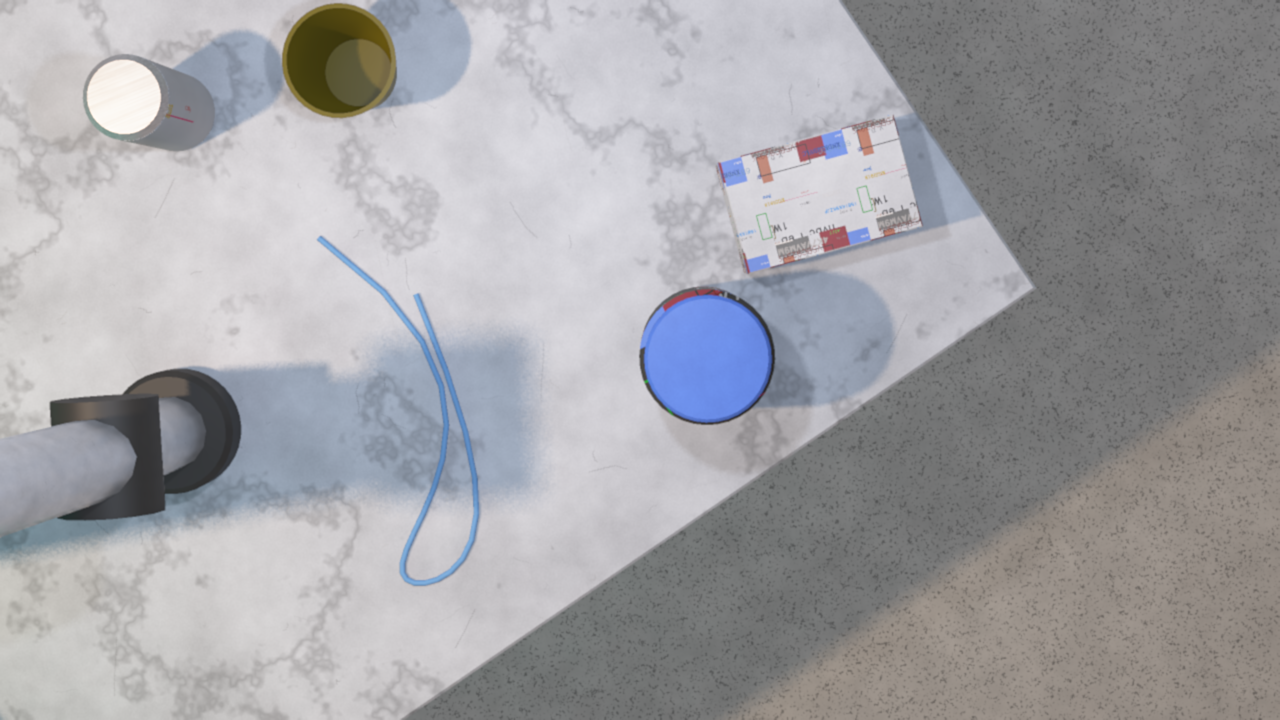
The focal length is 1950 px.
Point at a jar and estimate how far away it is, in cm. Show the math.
Pixel: (706, 355)
Endpoints: (645, 326), (767, 387)
Size in the image = sqrt((767 - 645)^2 + (387 - 326)^2) = 136 px
Real size: about 8.4 cm
Distance from the camera = focal length * real size / size in the image = 1950 * 8.4 / 136 = 120.4 cm
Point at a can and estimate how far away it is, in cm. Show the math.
Pixel: (148, 103)
Endpoints: (139, 143), (158, 64)
Size in the image = sqrt((158 - 139)^2 + (143 - 64)^2) = 81 px
Real size: about 5.0 cm
Distance from the camera = focal length * real size / size in the image = 1950 * 5.0 / 81 = 120.4 cm
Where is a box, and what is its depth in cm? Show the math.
Pixel: (818, 194)
Endpoints: (730, 218), (907, 170)
Size in the image = sqrt((907 - 730)^2 + (218 - 170)^2) = 183 px
Real size: about 11.9 cm
Distance from the camera = focal length * real size / size in the image = 1950 * 11.9 / 183 = 126.8 cm
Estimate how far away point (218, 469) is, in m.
1.31
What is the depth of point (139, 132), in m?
1.19
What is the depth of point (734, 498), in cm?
225.3
